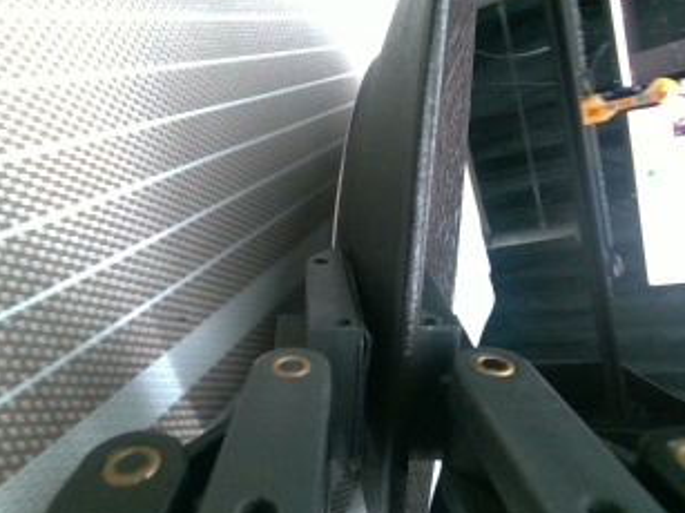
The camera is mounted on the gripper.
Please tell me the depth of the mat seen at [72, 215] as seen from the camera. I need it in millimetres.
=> 97
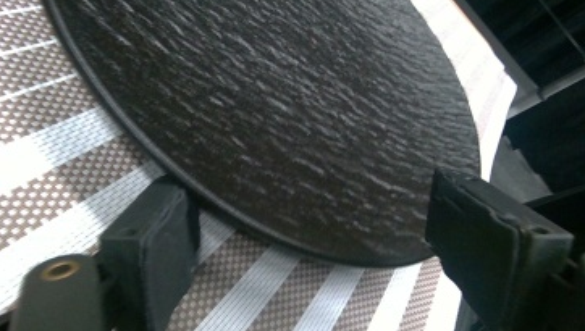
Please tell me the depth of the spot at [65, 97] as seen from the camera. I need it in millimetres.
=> 102
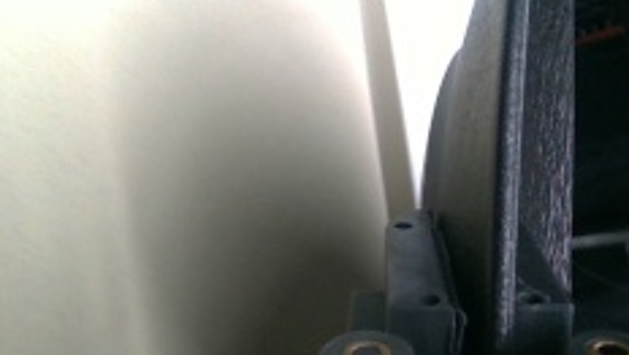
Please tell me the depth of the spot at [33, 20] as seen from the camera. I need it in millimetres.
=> 153
